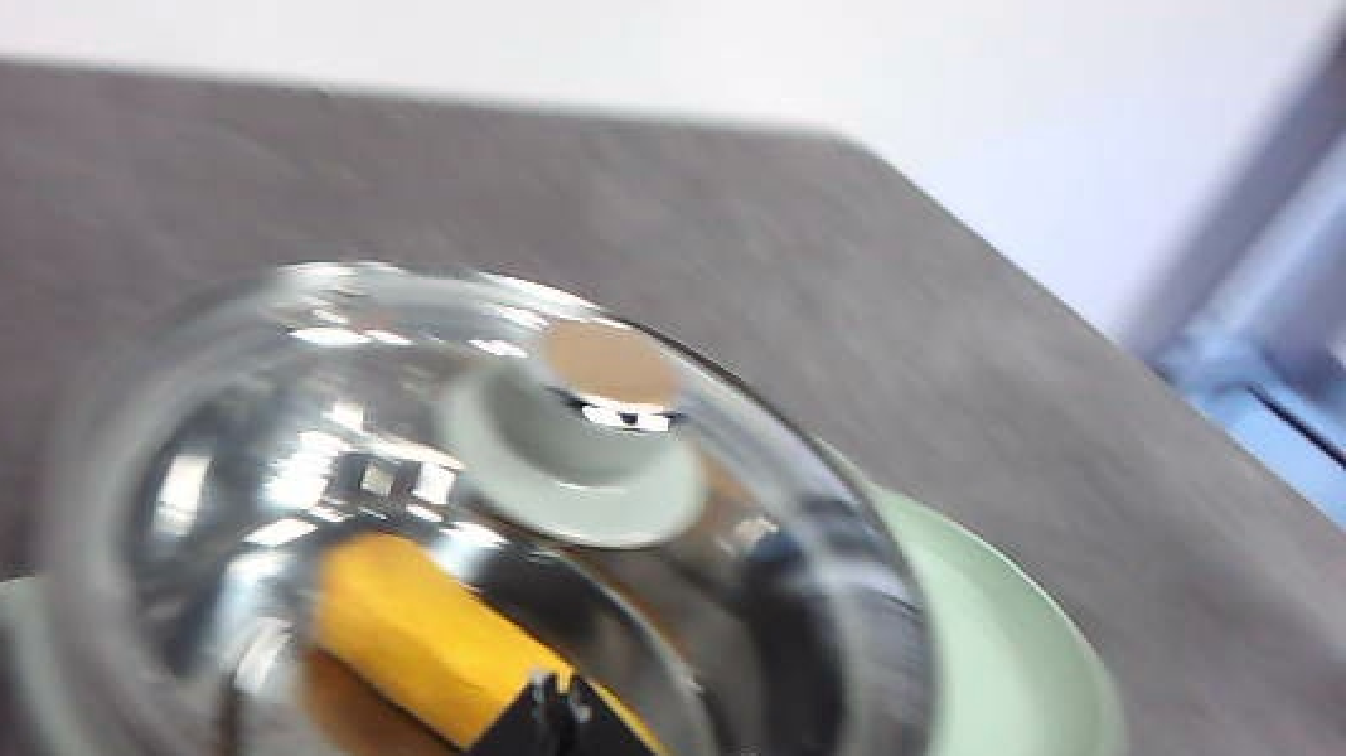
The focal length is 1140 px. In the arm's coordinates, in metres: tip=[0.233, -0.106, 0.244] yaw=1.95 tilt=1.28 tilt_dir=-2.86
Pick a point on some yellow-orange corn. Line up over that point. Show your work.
Yellow-orange corn: at (427, 633)
Going straight down, the gripper lands: below the image
Offset right in the image: about 0.006 m
Offset up in the image: about 0.164 m
Image right, in the arm's axes = (cos(yaw), sin(yaw)) = (cos(1.95), sin(1.95)) = (-0.370, 0.929)
Image up, in the arm's axes = (-sin(yaw), cos(yaw)) = (-0.929, -0.370)
Move = offset right * image right + offset up * image up = 0.006 * (-0.370, 0.929) + 0.164 * (-0.929, -0.370) = (-0.155, -0.055) m
New position = tip + move = (0.233, -0.106) + (-0.155, -0.055) = (0.078, -0.161) m
Distance to move = sqrt((-0.155)^2 + (-0.055)^2) = 0.164 m
Lined up before moving (within 0.02 m)? 0.164 >= 0.02, so no
